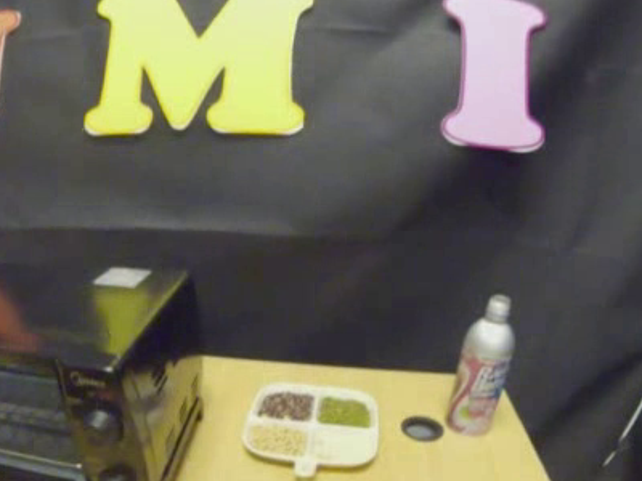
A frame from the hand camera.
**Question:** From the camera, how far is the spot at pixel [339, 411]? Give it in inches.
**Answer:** 23.3 in from the camera.

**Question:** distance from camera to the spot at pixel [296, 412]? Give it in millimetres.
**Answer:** 585 mm.

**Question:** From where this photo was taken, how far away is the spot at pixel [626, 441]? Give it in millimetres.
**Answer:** It's about 808 mm away.

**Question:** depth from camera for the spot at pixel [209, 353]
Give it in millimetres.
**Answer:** Depth: 826 mm.

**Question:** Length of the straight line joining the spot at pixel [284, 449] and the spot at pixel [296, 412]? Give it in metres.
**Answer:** Straight line: 0.079 m.

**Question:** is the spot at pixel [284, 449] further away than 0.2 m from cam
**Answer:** Yes.

